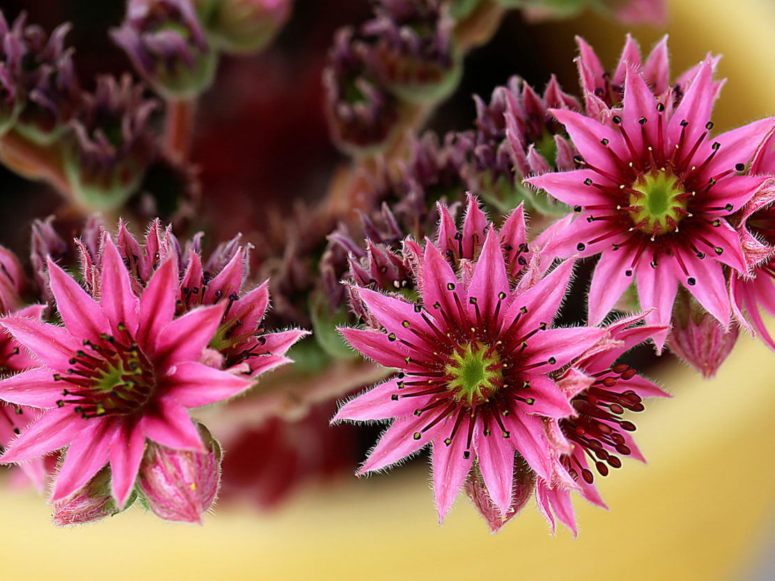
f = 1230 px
farther object (the flower center at (107, 378) | the unopened flower bud at (109, 144)): the unopened flower bud
measured depth of the yellow-green stigma at (658, 202): 10cm
lens-to-point (177, 471) distance: 9cm
sensor-to-pink bud at (181, 480) distance: 9cm
the pink petal at (450, 464) observed depth: 10cm
shallower of point (7, 191) and point (172, 73): point (172, 73)
